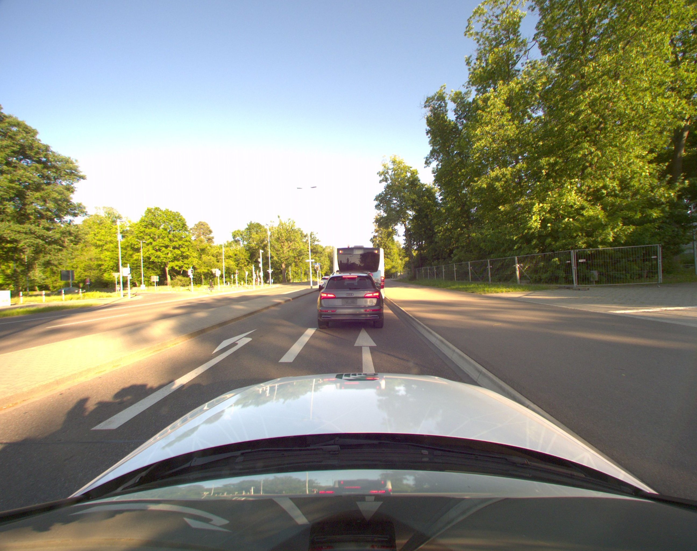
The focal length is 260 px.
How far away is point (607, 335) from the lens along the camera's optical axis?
487 cm

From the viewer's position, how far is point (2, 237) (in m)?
24.9

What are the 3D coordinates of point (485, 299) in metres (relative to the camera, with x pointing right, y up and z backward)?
(5.87, -1.12, -11.58)

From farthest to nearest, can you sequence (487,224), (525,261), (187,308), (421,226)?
(421,226)
(487,224)
(525,261)
(187,308)

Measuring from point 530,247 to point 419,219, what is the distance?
29035 mm

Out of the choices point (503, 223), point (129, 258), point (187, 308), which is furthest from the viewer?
point (129, 258)

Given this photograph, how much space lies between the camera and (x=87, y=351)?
5076 mm

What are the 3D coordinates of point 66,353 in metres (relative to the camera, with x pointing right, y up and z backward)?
(-5.39, -1.47, -4.89)

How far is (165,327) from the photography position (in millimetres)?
7487

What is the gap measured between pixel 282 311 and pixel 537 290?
13274 millimetres

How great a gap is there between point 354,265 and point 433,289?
904cm

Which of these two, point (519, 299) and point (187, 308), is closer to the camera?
point (519, 299)

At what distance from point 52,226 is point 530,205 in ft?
144

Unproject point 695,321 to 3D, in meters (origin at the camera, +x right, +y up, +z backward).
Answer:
(7.10, -0.98, -5.41)

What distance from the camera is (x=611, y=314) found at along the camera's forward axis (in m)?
6.71

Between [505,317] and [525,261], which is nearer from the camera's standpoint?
[505,317]

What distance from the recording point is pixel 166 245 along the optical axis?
226 ft

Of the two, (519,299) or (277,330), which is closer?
(277,330)

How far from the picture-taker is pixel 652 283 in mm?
14275

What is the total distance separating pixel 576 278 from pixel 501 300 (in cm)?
816

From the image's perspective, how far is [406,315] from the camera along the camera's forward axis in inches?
353

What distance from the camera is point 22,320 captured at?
1101 centimetres

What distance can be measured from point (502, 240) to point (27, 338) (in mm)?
23127
